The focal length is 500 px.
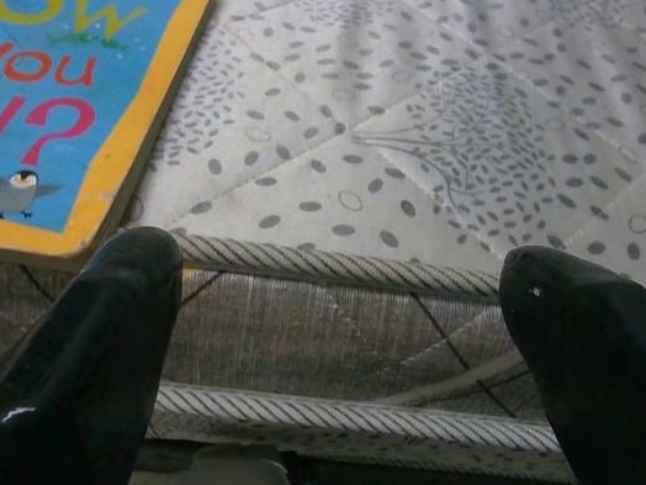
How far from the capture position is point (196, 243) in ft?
0.588

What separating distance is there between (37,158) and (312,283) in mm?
110

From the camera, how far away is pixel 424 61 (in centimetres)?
26.2

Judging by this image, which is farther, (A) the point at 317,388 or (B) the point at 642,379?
(A) the point at 317,388

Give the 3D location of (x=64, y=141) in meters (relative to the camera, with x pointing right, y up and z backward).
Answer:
(-0.097, 0.038, -0.184)

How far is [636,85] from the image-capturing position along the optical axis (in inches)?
10.67

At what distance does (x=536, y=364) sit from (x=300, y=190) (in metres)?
0.131

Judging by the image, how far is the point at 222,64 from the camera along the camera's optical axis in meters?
0.242

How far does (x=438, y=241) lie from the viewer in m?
0.199

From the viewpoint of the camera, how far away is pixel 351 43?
0.263m

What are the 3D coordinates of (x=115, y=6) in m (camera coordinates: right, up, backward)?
(-0.103, 0.116, -0.241)

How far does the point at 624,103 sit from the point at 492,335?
0.159 meters

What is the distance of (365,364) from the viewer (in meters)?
0.198

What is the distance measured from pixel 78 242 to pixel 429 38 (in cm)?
21.1

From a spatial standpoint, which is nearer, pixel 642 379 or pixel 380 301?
pixel 642 379

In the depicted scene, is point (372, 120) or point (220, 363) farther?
point (372, 120)

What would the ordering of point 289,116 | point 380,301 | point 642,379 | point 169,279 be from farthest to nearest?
point 289,116
point 380,301
point 169,279
point 642,379

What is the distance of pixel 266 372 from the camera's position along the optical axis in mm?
202

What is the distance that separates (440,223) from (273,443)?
14.3 centimetres

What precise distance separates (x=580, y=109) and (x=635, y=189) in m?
0.053

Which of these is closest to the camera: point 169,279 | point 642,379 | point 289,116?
point 642,379

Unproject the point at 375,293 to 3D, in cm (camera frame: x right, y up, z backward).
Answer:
(1.9, -1.9, -18.6)

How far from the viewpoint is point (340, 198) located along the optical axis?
0.204m
